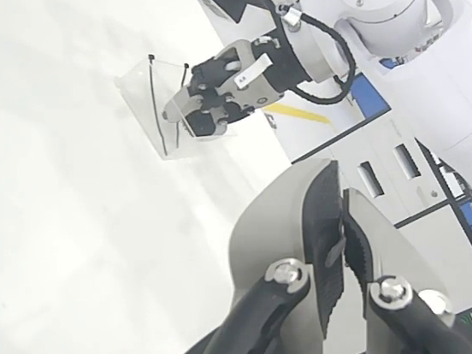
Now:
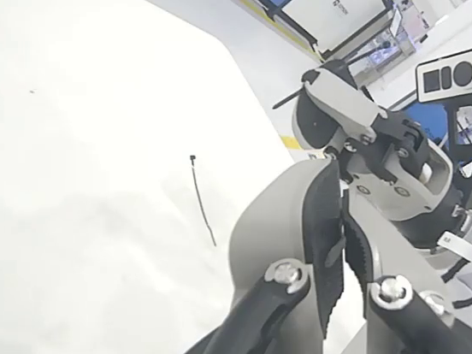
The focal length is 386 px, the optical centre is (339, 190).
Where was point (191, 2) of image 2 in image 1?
out of view
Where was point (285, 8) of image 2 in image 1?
out of view
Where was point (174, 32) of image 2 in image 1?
out of view
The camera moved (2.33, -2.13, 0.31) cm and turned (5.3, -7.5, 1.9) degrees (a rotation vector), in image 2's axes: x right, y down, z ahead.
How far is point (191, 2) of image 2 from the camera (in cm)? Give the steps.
Match in image 1: out of view, so can't triangulate
Depth by eye ~ 203.2 cm
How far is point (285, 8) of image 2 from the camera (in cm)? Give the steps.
Match in image 1: out of view, so can't triangulate
Depth by eye ~ 320.5 cm
